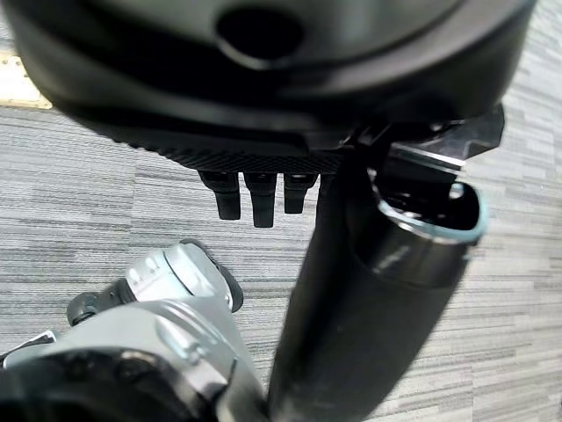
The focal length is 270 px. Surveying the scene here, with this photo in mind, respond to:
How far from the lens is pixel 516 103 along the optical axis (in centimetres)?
83.7

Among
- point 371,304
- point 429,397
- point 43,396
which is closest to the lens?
point 371,304

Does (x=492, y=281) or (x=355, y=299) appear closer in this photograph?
(x=355, y=299)

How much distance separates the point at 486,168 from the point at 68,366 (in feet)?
3.261

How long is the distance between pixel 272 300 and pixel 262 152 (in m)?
0.587

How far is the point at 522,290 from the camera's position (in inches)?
32.70

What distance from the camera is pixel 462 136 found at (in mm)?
61

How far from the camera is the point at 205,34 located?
0.140 ft

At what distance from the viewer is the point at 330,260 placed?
70mm

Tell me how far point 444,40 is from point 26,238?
0.714 metres

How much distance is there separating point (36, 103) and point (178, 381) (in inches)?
26.36

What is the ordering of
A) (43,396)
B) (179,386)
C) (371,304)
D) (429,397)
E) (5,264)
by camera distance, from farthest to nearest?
(429,397), (5,264), (179,386), (43,396), (371,304)

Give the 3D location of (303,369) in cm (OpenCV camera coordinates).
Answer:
(0.3, 4.8, 8.6)

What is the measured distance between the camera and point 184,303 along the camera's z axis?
0.199 meters

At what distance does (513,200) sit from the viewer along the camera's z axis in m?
0.828

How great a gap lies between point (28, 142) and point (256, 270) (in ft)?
1.692

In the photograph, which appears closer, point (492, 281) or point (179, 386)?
point (179, 386)

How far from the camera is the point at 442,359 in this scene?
29.61 inches

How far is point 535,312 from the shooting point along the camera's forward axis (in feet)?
2.766

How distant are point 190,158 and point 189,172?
0.548m

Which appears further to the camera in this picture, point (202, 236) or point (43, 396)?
point (202, 236)

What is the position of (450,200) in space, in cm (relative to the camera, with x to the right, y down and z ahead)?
(3.9, -0.5, 6.6)

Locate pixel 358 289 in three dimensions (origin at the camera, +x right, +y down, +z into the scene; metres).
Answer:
(0.016, 0.017, 0.066)
